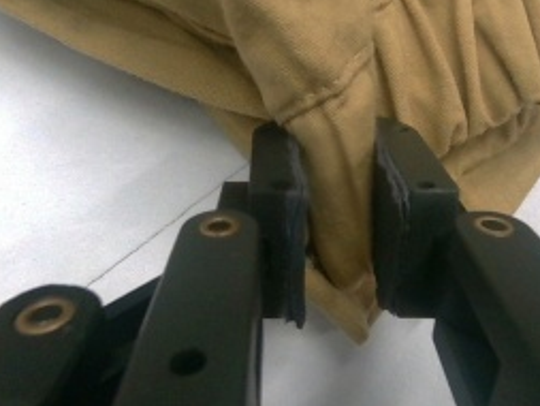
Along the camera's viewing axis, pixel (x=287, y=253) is 7 cm out.
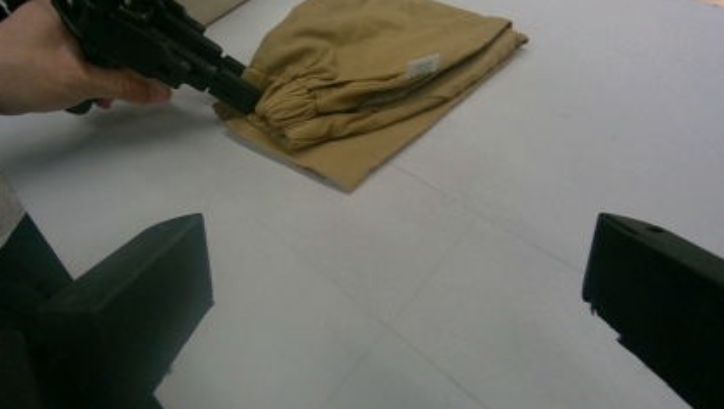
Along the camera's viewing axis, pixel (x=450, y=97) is 29 cm out.
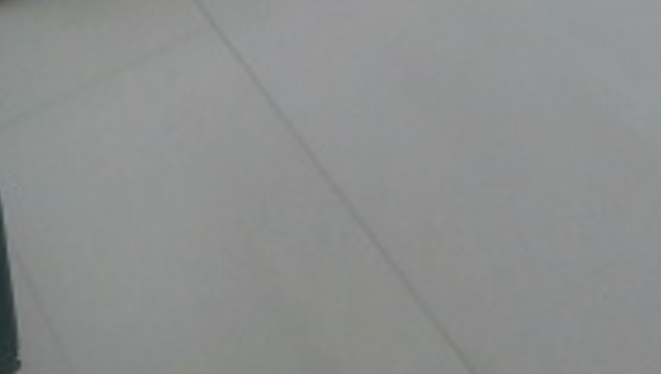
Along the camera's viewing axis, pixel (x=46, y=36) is 26 cm out.
